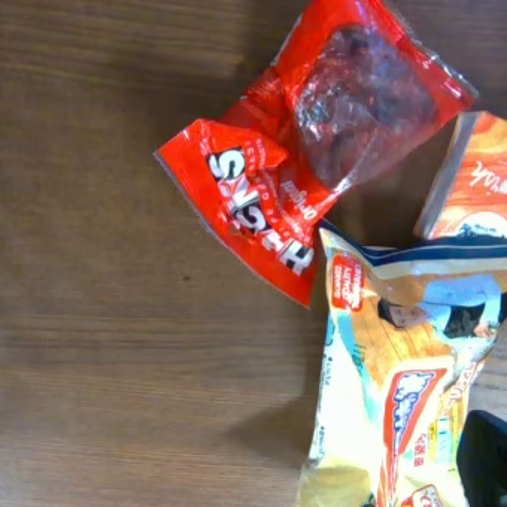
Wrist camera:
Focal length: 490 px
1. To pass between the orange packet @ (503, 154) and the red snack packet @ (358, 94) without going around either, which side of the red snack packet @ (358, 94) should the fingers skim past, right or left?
right
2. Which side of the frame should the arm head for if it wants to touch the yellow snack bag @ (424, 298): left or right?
right
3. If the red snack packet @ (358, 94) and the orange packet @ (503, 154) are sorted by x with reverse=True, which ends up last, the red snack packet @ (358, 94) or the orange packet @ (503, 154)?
the red snack packet
